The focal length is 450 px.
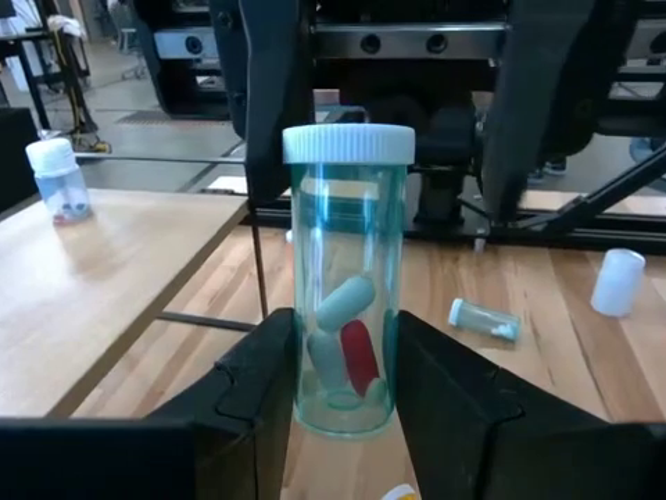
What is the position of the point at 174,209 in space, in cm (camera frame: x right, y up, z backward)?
(-13.4, 3.4, -37.2)

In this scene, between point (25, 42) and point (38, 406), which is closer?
point (38, 406)

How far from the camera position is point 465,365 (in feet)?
0.252

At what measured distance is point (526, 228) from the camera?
581 mm

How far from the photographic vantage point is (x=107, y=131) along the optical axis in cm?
410.7

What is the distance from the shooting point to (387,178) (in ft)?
0.299

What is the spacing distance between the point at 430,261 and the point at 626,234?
0.798 feet

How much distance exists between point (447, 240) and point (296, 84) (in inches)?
19.87

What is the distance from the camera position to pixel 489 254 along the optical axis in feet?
1.889

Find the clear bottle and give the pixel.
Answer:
(346,284)

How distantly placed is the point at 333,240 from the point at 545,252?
55.4 cm

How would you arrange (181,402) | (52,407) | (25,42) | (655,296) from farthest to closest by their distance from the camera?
(25,42), (655,296), (52,407), (181,402)

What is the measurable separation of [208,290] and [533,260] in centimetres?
39.5

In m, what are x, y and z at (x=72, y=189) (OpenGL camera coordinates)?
(-0.216, 0.050, -0.359)

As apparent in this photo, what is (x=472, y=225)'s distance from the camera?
23.39 inches

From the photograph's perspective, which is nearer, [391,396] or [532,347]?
[391,396]

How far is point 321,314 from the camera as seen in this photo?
0.094 meters

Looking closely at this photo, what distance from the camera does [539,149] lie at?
9.4 centimetres
